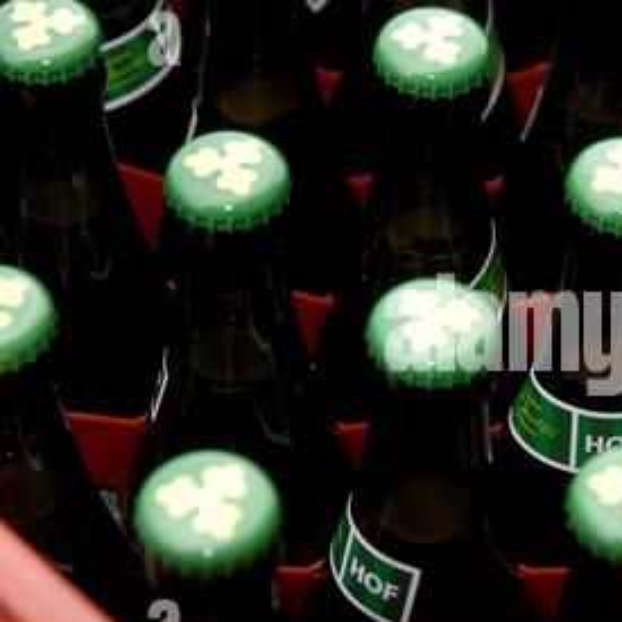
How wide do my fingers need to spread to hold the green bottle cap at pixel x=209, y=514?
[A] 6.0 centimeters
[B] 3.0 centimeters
B
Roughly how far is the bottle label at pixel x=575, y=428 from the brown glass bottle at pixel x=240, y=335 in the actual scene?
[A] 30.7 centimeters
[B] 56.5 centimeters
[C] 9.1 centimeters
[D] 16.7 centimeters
C
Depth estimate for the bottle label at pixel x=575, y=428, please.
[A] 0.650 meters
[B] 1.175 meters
A
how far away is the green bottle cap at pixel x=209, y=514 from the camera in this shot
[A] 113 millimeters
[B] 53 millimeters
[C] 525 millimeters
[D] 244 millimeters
C
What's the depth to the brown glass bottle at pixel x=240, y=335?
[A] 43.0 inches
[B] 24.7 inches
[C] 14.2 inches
B
